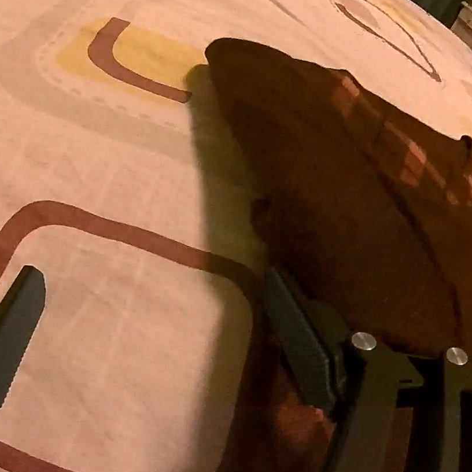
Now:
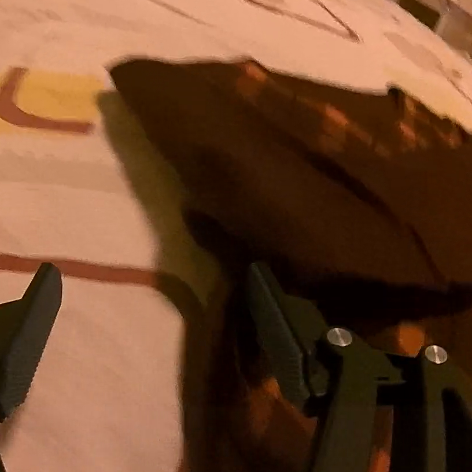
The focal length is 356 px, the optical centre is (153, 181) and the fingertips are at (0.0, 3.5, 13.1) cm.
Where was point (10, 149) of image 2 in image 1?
[99, 98]
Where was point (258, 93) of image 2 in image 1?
[350, 106]
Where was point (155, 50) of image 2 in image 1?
[255, 36]
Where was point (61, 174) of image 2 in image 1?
[150, 137]
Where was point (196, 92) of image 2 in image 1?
[293, 88]
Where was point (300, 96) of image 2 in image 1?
[388, 122]
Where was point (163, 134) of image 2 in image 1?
[252, 121]
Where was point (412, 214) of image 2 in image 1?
[458, 274]
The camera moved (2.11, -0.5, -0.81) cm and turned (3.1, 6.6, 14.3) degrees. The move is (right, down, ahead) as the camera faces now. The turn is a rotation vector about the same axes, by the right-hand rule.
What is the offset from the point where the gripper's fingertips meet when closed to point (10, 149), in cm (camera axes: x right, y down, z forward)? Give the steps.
Match in image 1: (99, 98)
Lens distortion: too large to triangulate
Estimated depth ≈ 17.5 cm
Right of the camera ≈ -7.5 cm
Down from the camera ≈ -1.7 cm
From the fingertips = (right, down, depth) − fingertips = (-7.5, -1.7, 17.5) − (0.0, 3.5, 13.1) = (-7.5, -5.2, 4.4) cm
Is that point where the fingertips would close? no
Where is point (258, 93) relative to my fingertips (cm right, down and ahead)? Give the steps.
Match in image 1: (350, 106)
Lens distortion: too large to triangulate
Estimated depth ≈ 24.3 cm
Right of the camera ≈ 7.5 cm
Down from the camera ≈ -6.3 cm
From the fingertips = (right, down, depth) − fingertips = (7.5, -6.3, 24.3) − (0.0, 3.5, 13.1) = (7.5, -9.8, 11.2) cm
Is that point where the fingertips would close? no
